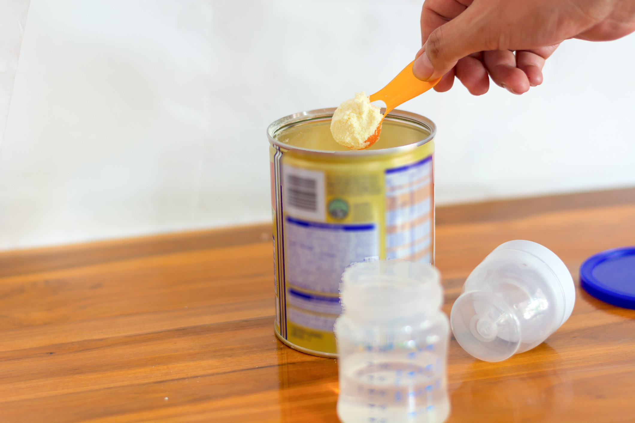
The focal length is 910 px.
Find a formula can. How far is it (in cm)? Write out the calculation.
Position in the image: (343, 213)
Edges: (284, 342), (394, 110)
Size in the image = √((394 - 284)² + (342 - 110)²) = 257 px
Physical size ≈ 14.1 cm
Distance from the camera = focal length · physical size / size in the image = 910 · 14.1 / 257 = 49.9 cm
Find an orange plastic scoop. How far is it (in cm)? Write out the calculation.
Position in the image: (399, 94)
Edges: (366, 147), (413, 61)
Size in the image = √((413 - 366)² + (147 - 61)²) = 98 px
Physical size ≈ 5.9 cm
Distance from the camera = focal length · physical size / size in the image = 910 · 5.9 / 98 = 54.8 cm
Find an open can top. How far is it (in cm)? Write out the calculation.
Position in the image: (322, 140)
Edges: (266, 132), (436, 134)
Size in the image = √((436 - 266)² + (134 - 132)²) = 170 px
Physical size ≈ 10.2 cm
Distance from the camera = focal length · physical size / size in the image = 910 · 10.2 / 170 = 54.6 cm
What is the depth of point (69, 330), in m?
0.572
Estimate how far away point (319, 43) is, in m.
0.714
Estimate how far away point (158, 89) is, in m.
0.703
